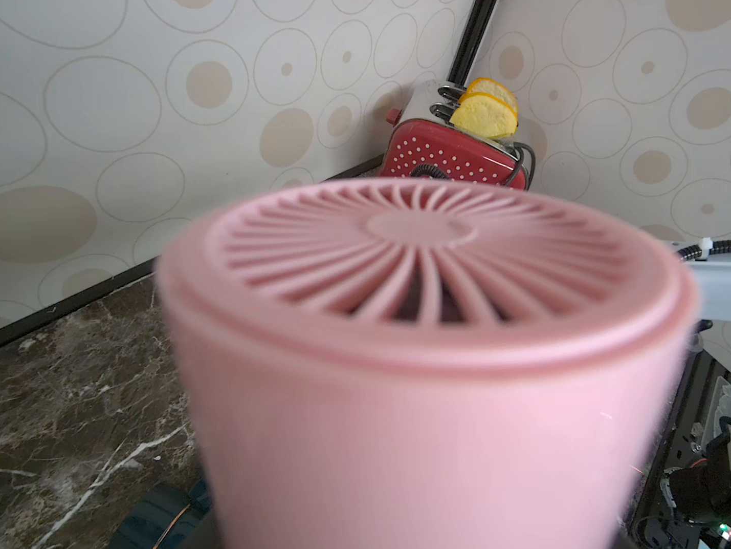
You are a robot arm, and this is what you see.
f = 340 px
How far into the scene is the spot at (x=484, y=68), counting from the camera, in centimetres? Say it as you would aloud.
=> seventy-three centimetres
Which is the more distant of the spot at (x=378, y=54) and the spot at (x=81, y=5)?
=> the spot at (x=378, y=54)
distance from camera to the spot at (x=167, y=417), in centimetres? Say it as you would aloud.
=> forty-five centimetres
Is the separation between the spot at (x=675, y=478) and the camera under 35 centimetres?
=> no
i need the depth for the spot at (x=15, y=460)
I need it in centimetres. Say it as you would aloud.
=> forty-one centimetres
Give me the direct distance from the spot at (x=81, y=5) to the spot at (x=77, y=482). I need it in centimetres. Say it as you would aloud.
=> forty-four centimetres
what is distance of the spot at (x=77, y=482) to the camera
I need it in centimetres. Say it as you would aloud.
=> forty-one centimetres
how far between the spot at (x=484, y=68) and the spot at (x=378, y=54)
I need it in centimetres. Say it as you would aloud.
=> twenty-eight centimetres
